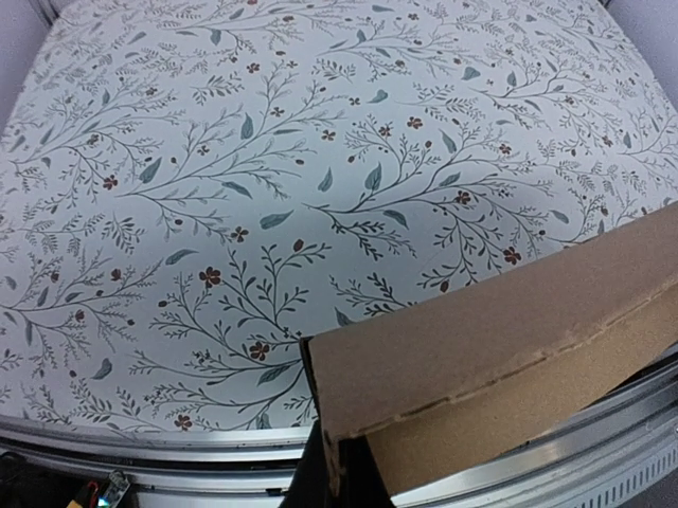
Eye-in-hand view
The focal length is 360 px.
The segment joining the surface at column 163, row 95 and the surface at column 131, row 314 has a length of 10 inches.
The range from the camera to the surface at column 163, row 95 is 14 inches.
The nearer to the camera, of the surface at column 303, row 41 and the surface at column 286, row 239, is the surface at column 286, row 239.
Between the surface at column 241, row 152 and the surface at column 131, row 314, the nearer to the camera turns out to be the surface at column 131, row 314.
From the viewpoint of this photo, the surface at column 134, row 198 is 13 inches away.
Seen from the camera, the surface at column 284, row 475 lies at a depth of 3 inches.
